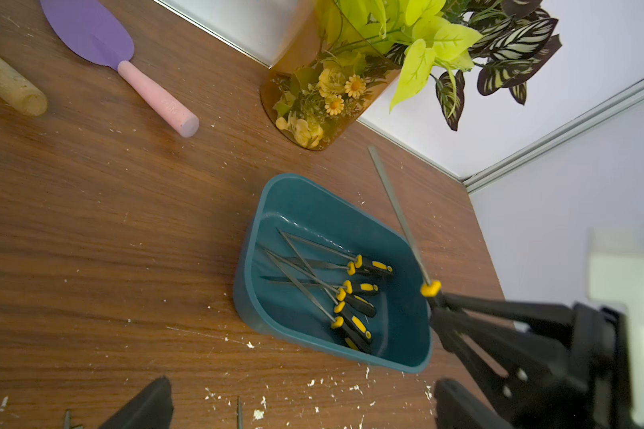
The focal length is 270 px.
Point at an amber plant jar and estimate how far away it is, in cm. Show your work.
Position in the image: (329, 75)
Edge pixels: (267, 114), (353, 26)
Apparent size = √((353 − 267)² + (114 − 26)²) = 123 px
Actual size ≈ 15.9 cm
Depth = focal length × actual size / apparent size = 270 × 15.9 / 123 = 34.9 cm
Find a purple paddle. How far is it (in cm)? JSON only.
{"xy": [87, 26], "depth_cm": 29.5}
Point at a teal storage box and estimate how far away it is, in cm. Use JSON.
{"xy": [297, 208], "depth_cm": 33.3}
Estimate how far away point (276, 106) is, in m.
0.398
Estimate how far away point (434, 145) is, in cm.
66.4
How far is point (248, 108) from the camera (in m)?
0.395
